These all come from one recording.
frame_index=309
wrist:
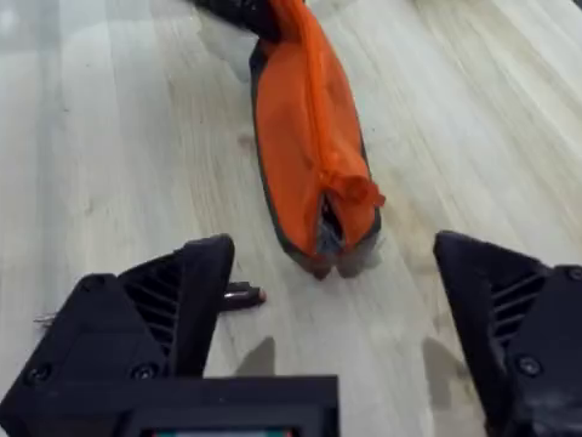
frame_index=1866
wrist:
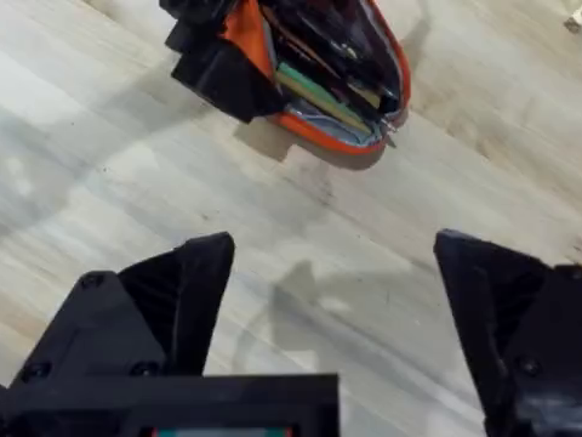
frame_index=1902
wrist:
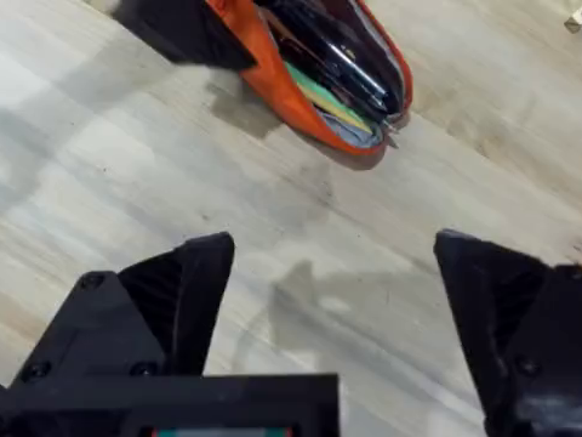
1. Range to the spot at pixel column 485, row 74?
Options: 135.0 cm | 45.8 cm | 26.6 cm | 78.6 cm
45.8 cm
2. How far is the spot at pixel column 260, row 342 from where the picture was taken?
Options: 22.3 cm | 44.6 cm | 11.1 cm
44.6 cm
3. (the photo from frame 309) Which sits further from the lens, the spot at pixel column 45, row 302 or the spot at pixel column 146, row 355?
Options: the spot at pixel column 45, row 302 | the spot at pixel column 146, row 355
the spot at pixel column 45, row 302
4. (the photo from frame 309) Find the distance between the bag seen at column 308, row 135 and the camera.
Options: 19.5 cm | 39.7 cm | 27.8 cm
27.8 cm
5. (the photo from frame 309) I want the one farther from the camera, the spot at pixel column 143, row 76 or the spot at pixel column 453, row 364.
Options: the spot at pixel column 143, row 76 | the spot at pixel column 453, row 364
the spot at pixel column 143, row 76
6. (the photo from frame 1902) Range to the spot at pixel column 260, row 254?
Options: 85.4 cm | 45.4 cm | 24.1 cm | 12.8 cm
45.4 cm
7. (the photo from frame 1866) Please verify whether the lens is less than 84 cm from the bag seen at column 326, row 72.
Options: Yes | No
Yes
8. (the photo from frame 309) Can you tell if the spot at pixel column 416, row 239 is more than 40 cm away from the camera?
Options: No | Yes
No
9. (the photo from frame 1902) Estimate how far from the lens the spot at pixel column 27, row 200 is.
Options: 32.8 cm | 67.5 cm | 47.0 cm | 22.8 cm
47.0 cm
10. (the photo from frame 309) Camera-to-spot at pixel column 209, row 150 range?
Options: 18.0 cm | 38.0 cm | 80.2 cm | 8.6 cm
38.0 cm
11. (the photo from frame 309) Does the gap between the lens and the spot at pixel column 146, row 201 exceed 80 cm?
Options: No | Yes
No
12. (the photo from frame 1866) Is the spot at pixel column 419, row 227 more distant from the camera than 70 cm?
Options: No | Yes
No
